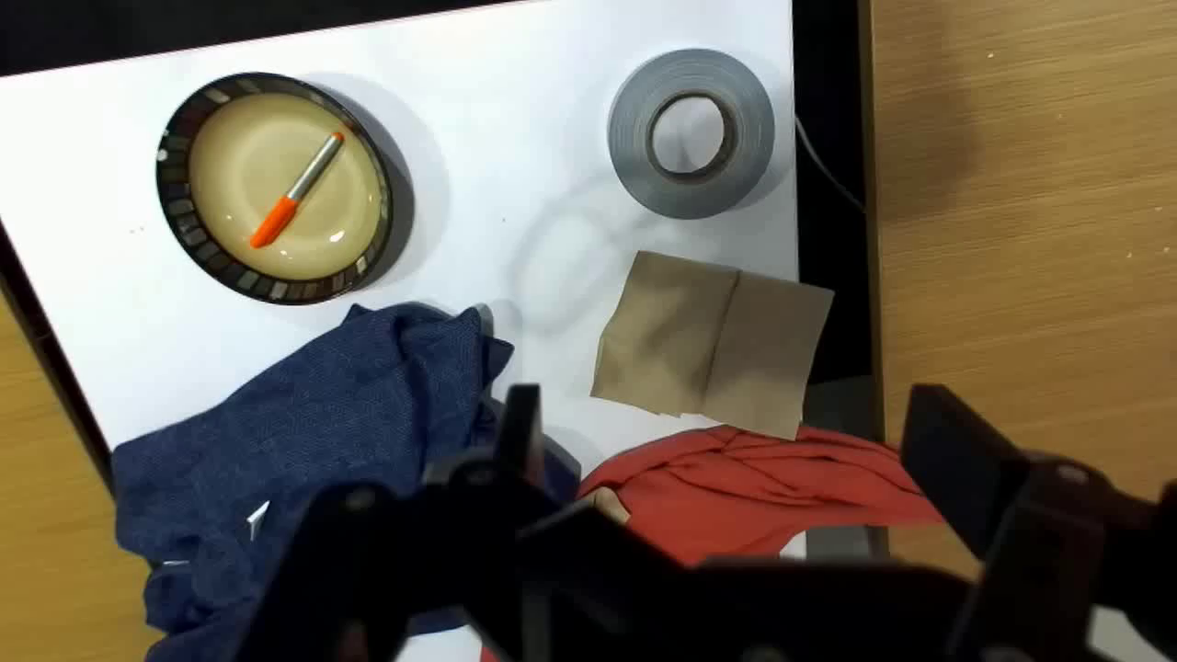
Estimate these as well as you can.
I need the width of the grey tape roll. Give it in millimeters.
To fit around the grey tape roll, the fingers should spread 159 mm.
